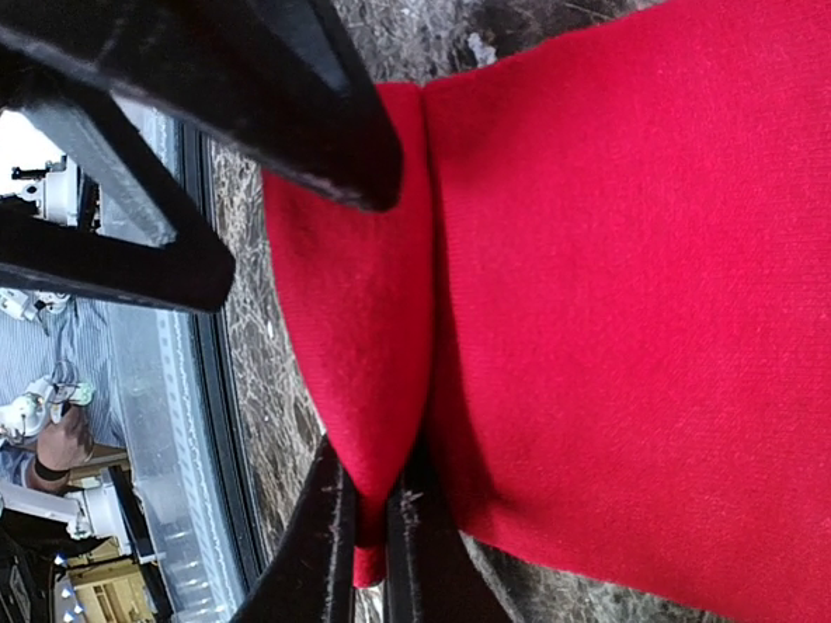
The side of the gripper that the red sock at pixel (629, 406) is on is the right.
